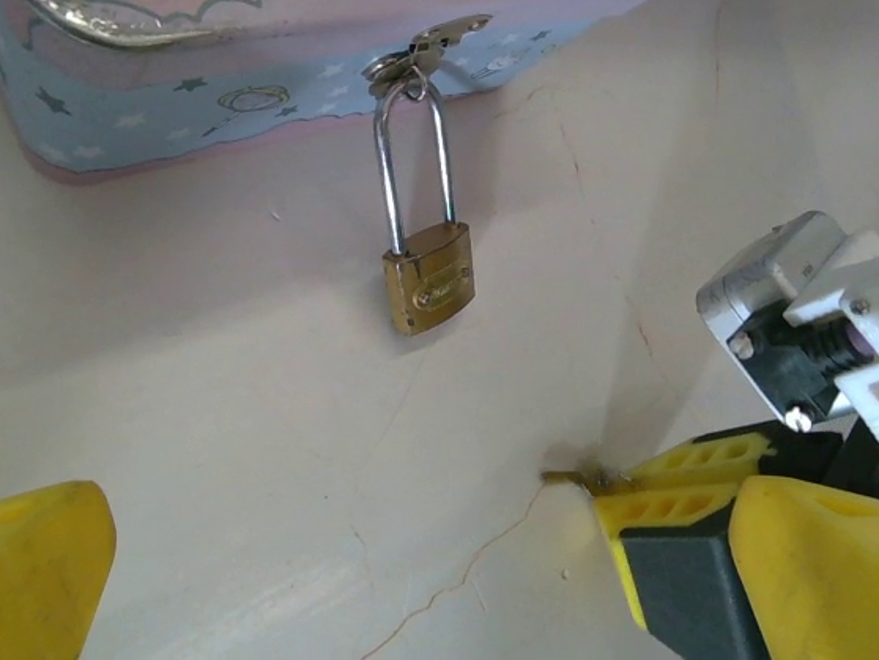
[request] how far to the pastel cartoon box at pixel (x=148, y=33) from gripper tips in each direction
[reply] left: 4.2 cm, up: 6.4 cm, forward: 3.1 cm
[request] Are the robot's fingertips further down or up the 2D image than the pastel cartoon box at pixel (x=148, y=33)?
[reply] down
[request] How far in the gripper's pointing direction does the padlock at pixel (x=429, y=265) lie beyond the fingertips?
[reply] about 9.3 cm
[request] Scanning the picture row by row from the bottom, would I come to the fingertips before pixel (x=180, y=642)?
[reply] no
